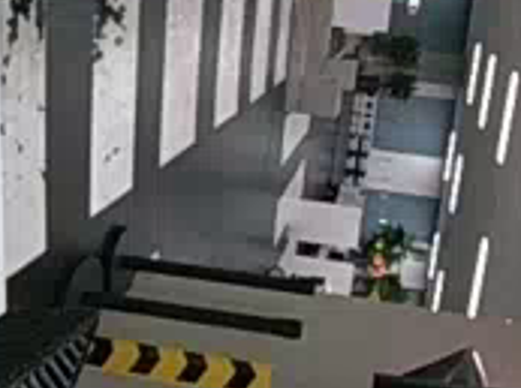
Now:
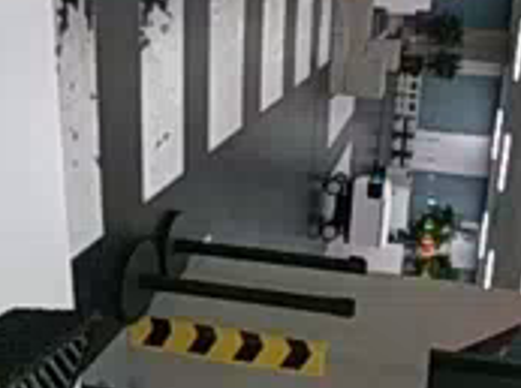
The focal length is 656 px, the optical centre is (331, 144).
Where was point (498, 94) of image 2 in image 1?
[451, 117]
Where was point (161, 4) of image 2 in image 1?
[115, 17]
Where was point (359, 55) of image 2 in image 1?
[316, 74]
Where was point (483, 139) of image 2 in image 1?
[435, 161]
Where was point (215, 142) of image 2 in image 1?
[166, 157]
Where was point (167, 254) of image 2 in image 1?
[112, 271]
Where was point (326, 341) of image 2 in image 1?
[272, 363]
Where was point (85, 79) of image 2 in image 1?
[33, 91]
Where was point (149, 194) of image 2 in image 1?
[95, 208]
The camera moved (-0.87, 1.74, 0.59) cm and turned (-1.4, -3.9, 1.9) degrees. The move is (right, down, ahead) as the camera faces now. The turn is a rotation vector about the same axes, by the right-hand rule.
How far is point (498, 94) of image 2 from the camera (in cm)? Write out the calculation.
In image 1: (451, 117)
Lens distortion: small
Without the rotation = (451, 117) rotated by (1.4, 3.9, -1.9) degrees = (497, 96)
Shift in y = 96 - 94 = 2 px, too small to triangulate
Depth ≈ 1427.0 cm
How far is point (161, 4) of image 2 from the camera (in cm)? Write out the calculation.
In image 1: (115, 17)
Lens distortion: small
Without the rotation = (115, 17) rotated by (1.4, 3.9, -1.9) degrees = (158, 9)
Shift in y = 9 - 4 = 5 px, too small to triangulate
Depth ≈ 260.1 cm
